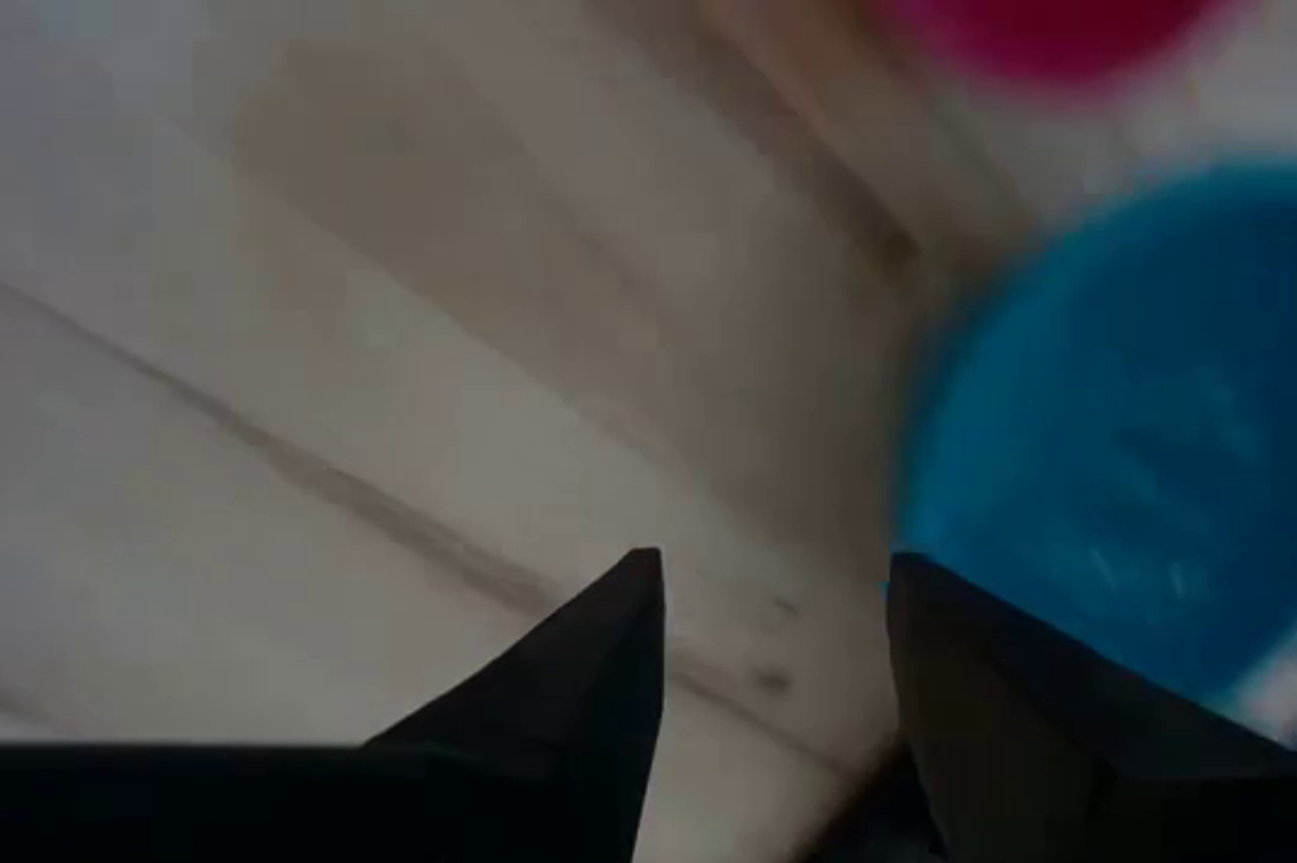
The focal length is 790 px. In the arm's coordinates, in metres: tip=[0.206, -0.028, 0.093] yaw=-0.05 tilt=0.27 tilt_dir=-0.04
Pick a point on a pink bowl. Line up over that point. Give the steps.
Pink bowl: at (1053, 44)
Going straight down, the gripper lands at: (630, 374)
Gap right in the picture ≈ 0.082 m
Gap up in the picture ≈ 0.075 m
Picture right, in the arm's axes = (cos(yaw), sin(yaw)) = (cos(-0.05), sin(-0.05)) = (0.999, -0.050)
Picture up, in the arm's axes = (-sin(yaw), cos(yaw)) = (0.050, 0.999)
Move = gap right · picture right + gap up · picture up = 0.082 · (0.999, -0.050) + 0.075 · (0.050, 0.999) = (0.086, 0.071) m
New position = tip + move = (0.206, -0.028) + (0.086, 0.071) = (0.292, 0.043) m
Distance to move = √(0.086² + 0.071²) = 0.112 m
Lined up before the move (within 0.02 m)? 0.112 ≥ 0.02, so no
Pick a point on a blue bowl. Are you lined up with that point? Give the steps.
Blue bowl: at (1167, 410)
Going straight down, the gripper lands at: (630, 374)
Gap right in the picture ≈ 0.140 m
Gap up in the picture ≈ -0.011 m
Picture right, in the arm's axes = (cos(yaw), sin(yaw)) = (cos(-0.05), sin(-0.05)) = (0.999, -0.050)
Picture up, in the arm's axes = (-sin(yaw), cos(yaw)) = (0.050, 0.999)
Move = gap right · picture right + gap up · picture up = 0.140 · (0.999, -0.050) + (-0.011) · (0.050, 0.999) = (0.139, -0.018) m
New position = tip + move = (0.206, -0.028) + (0.139, -0.018) = (0.345, -0.046) m
Distance to move = √(0.139² + (-0.018)²) = 0.140 m
Lined up (within 0.02 m)? 0.140 ≥ 0.02, so no
